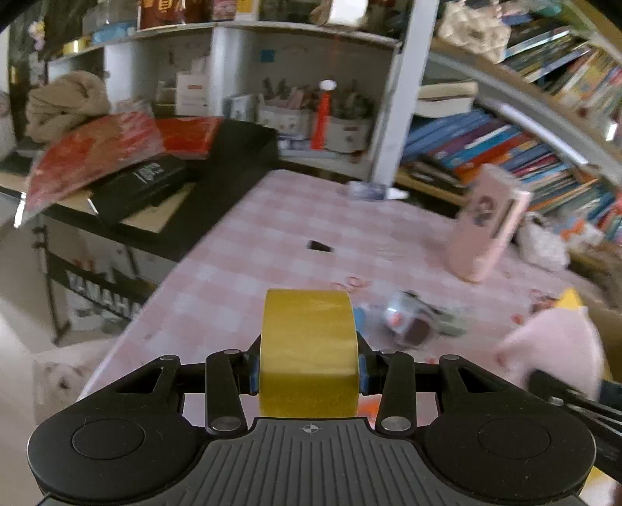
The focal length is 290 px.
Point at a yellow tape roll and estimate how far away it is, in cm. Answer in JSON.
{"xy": [310, 350], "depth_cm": 10.8}
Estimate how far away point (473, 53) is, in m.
0.338
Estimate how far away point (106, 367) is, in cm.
21.4
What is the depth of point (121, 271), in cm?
102.9
